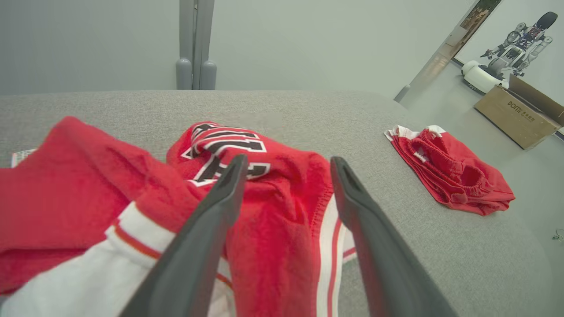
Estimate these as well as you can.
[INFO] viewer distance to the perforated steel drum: Perforated steel drum not visible
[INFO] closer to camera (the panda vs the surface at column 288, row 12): No panda in view
